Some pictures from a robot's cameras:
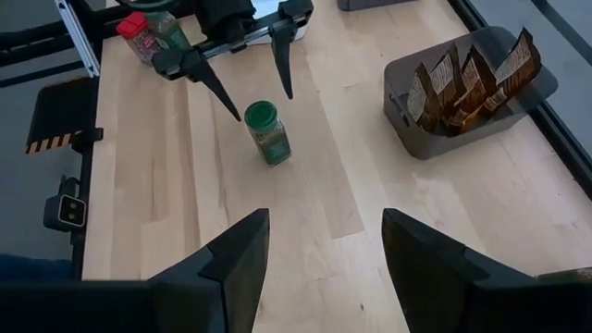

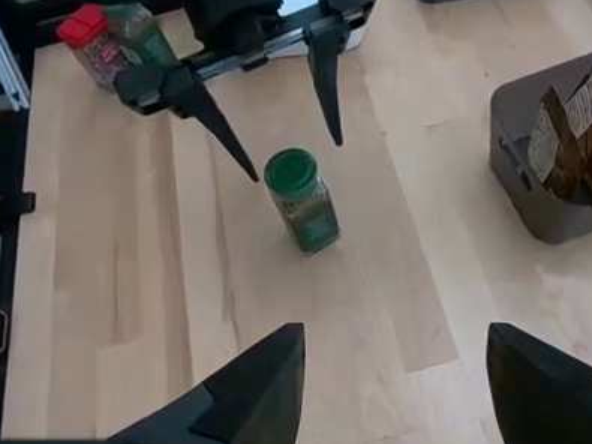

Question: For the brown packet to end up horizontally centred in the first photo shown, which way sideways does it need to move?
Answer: left

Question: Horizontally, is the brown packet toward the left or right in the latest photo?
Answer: right

